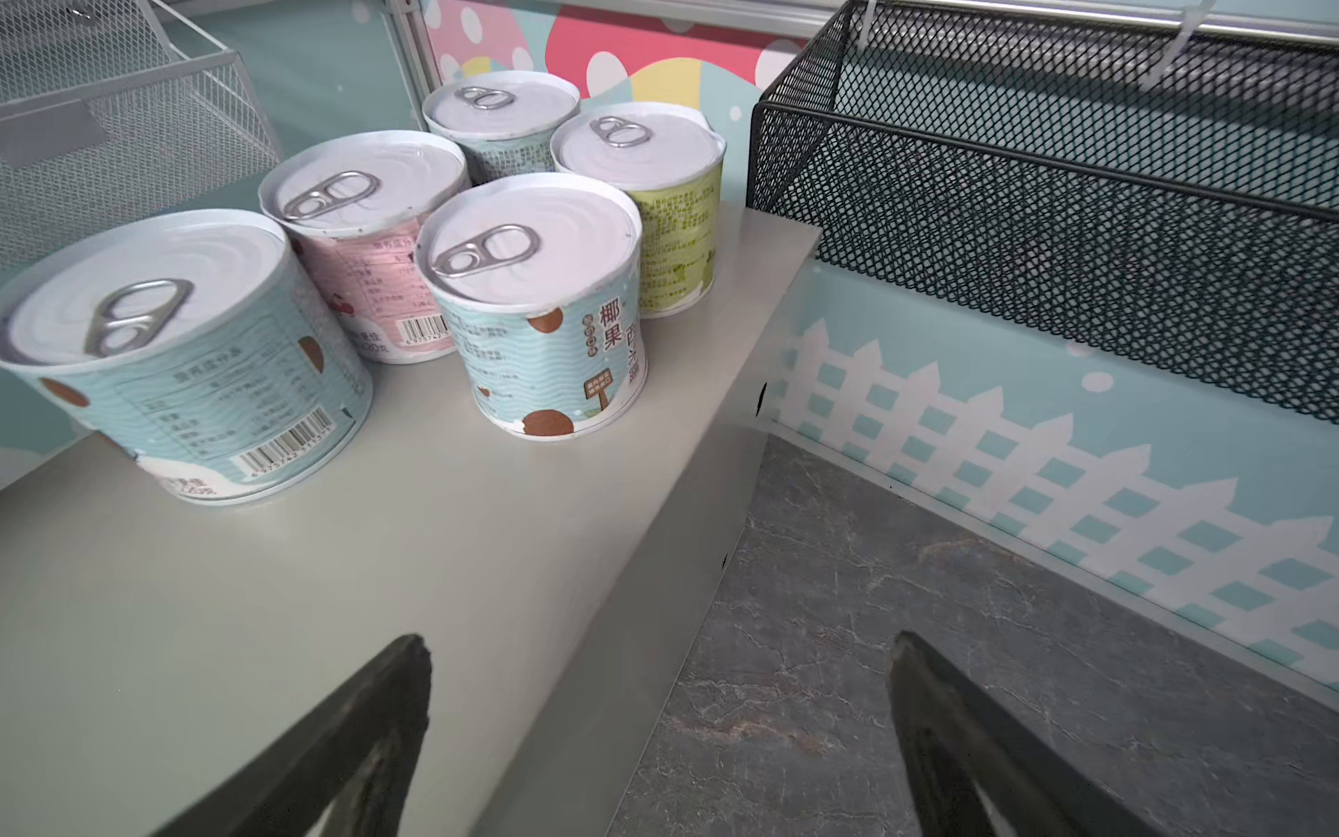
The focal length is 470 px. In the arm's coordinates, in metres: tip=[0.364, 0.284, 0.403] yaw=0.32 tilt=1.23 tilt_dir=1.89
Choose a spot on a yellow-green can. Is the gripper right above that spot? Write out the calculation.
Yellow-green can: at (648, 146)
Spot straight below the gripper: (652, 717)
Offset right in the image ≈ -0.002 m
Offset up in the image ≈ 0.182 m
Image right, in the arm's axes = (cos(yaw), sin(yaw)) = (cos(0.32), sin(0.32)) = (0.949, 0.315)
Image up, in the arm's axes = (-sin(yaw), cos(yaw)) = (-0.315, 0.949)
Move = offset right × image right + offset up × image up = -0.002 × (0.949, 0.315) + 0.182 × (-0.315, 0.949) = (-0.059, 0.172) m
Goal = tip + move = (0.364, 0.284) + (-0.059, 0.172) = (0.305, 0.456) m
Length of the move = √((-0.059)² + 0.172²) = 0.182 m
Lined up (within 0.02 m)? 0.182 ≥ 0.02, so no
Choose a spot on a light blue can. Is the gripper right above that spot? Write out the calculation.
Light blue can: at (527, 251)
Spot straight below the gripper: (652, 717)
Offset right in the image ≈ -0.041 m
Offset up in the image ≈ 0.109 m
Image right, in the arm's axes = (cos(yaw), sin(yaw)) = (cos(0.32), sin(0.32)) = (0.949, 0.315)
Image up, in the arm's axes = (-sin(yaw), cos(yaw)) = (-0.315, 0.949)
Move = offset right × image right + offset up × image up = -0.041 × (0.949, 0.315) + 0.109 × (-0.315, 0.949) = (-0.073, 0.091) m
Goal = tip + move = (0.364, 0.284) + (-0.073, 0.091) = (0.291, 0.375) m
Length of the move = √((-0.073)² + 0.091²) = 0.117 m
Lined up (within 0.02 m)? 0.117 ≥ 0.02, so no
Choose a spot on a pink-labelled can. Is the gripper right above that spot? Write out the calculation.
Pink-labelled can: at (356, 193)
Spot straight below the gripper: (652, 717)
Offset right in the image ≈ -0.112 m
Offset up in the image ≈ 0.148 m
Image right, in the arm's axes = (cos(yaw), sin(yaw)) = (cos(0.32), sin(0.32)) = (0.949, 0.315)
Image up, in the arm's axes = (-sin(yaw), cos(yaw)) = (-0.315, 0.949)
Move = offset right × image right + offset up × image up = -0.112 × (0.949, 0.315) + 0.148 × (-0.315, 0.949) = (-0.153, 0.105) m
Goal = tip + move = (0.364, 0.284) + (-0.153, 0.105) = (0.211, 0.389) m
Length of the move = √((-0.153)² + 0.105²) = 0.186 m
Lined up (within 0.02 m)? 0.186 ≥ 0.02, so no
